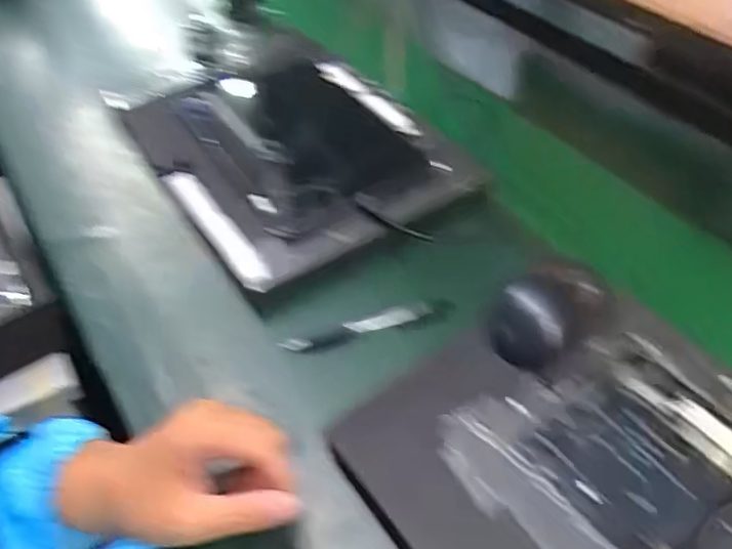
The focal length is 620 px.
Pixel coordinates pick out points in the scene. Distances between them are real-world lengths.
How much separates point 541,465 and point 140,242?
1.308 feet

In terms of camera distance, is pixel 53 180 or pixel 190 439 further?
pixel 53 180

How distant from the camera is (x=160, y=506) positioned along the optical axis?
1.105ft

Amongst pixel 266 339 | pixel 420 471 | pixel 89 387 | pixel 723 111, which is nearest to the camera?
pixel 420 471

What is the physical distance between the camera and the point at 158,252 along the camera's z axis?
564mm

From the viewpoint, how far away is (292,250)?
52.8cm

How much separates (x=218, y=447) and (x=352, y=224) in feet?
0.822

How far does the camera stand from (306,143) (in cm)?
58.2

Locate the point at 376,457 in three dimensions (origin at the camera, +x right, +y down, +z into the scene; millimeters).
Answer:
(7, 124, 420)

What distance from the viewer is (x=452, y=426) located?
16.43 inches

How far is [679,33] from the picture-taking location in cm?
73.5

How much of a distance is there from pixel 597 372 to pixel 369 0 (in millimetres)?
601

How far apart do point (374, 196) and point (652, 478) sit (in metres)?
0.308

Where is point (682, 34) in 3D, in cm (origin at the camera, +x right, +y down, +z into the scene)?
(37.3, -28.4, 73.5)

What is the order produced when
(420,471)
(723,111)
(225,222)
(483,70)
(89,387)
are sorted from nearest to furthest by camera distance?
(420,471), (225,222), (89,387), (723,111), (483,70)

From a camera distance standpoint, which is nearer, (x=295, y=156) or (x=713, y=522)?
(x=713, y=522)

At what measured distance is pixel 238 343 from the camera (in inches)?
19.50

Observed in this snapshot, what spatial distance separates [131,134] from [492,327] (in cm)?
43.6

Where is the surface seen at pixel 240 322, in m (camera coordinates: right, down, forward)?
(-0.102, 0.039, 0.505)

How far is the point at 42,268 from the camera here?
60.2 centimetres

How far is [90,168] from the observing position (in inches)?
26.10

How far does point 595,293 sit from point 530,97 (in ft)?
1.875

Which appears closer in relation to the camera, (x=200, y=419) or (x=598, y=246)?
(x=200, y=419)
